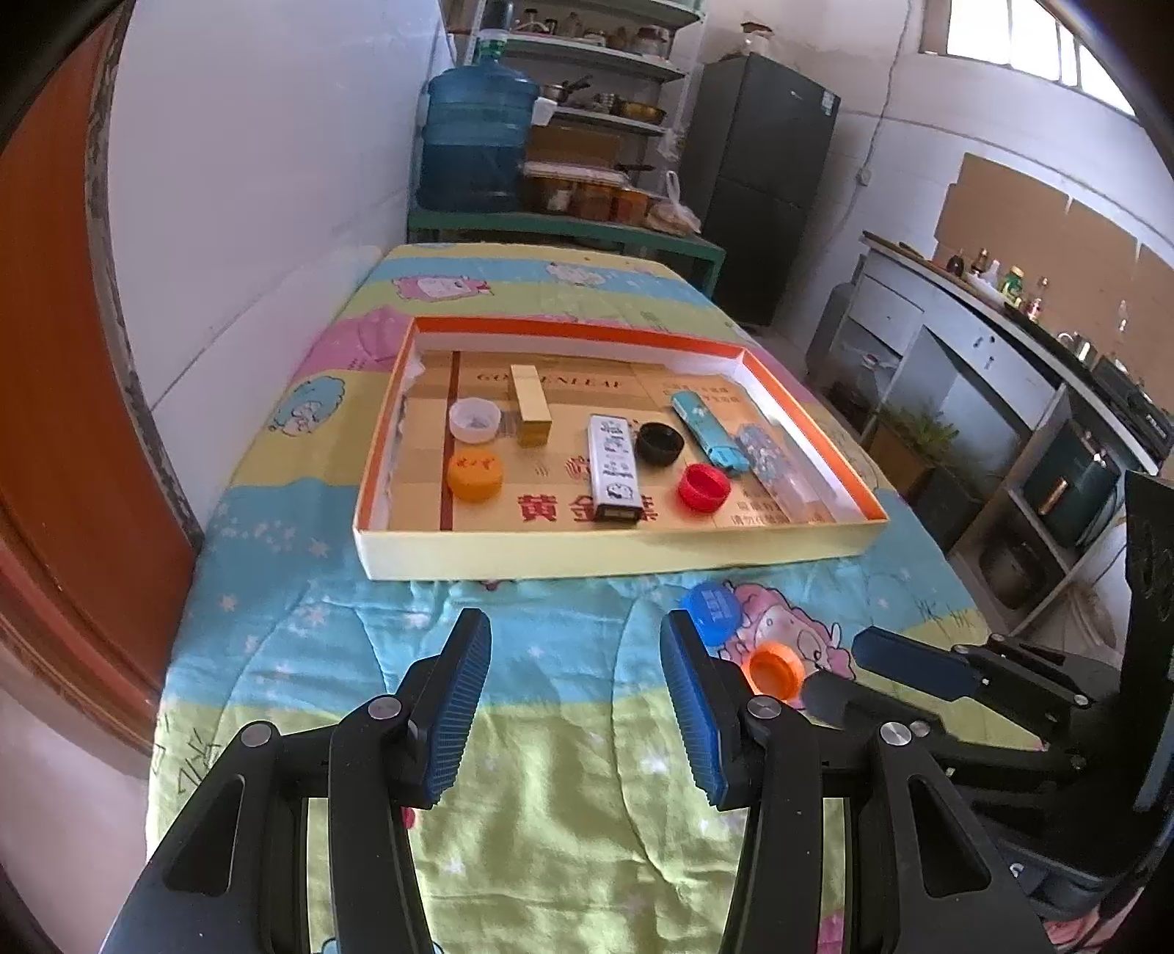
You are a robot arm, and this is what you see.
The orange cap @ 475,468: how wide? Use cm. Leave out the unit. 3.0
Need the farther of the round blue plastic bottle cap @ 715,610 and the orange cap @ 475,468 from the camera. orange cap
